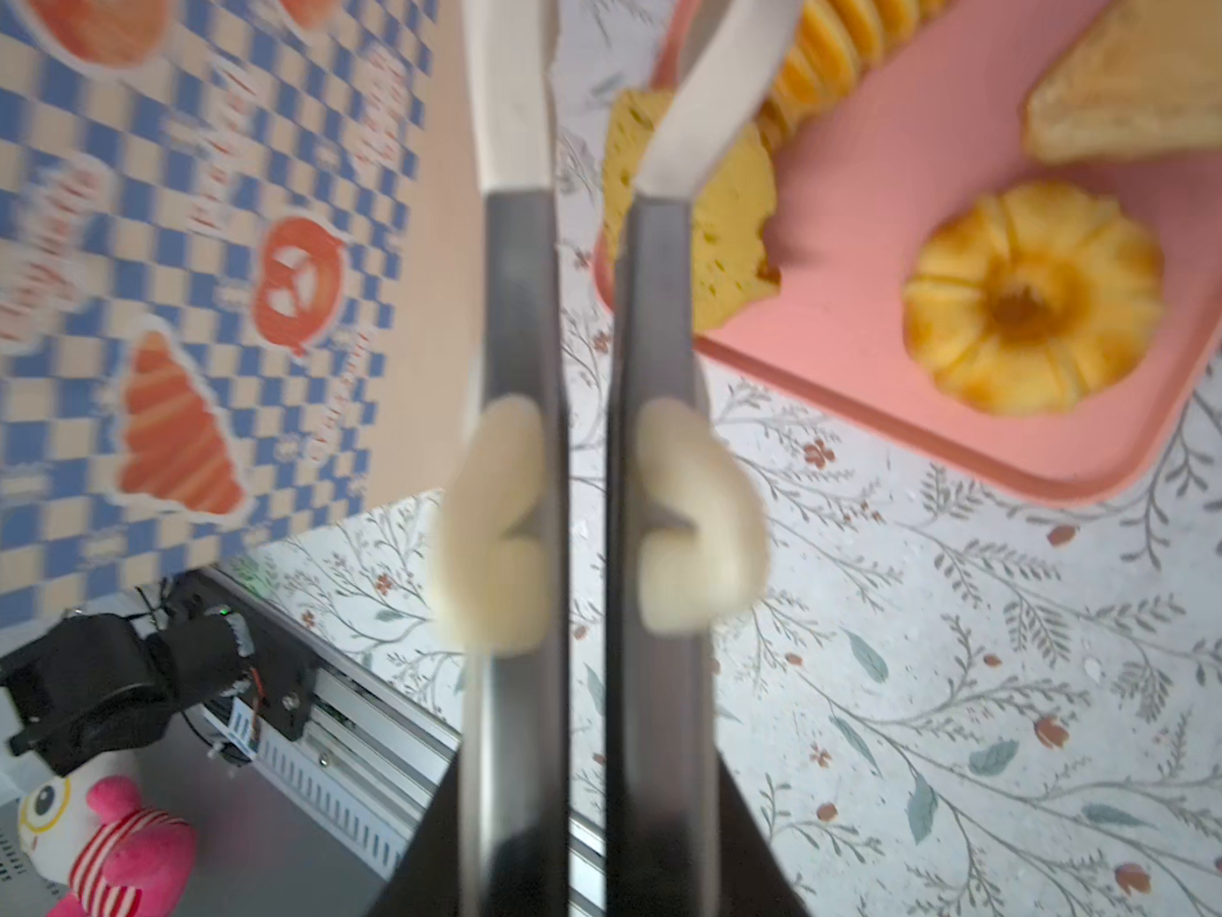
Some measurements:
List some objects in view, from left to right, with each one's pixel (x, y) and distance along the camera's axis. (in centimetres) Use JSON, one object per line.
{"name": "yellow pastry", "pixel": [731, 270], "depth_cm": 28.4}
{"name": "yellow pastry", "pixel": [1041, 296], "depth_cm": 22.8}

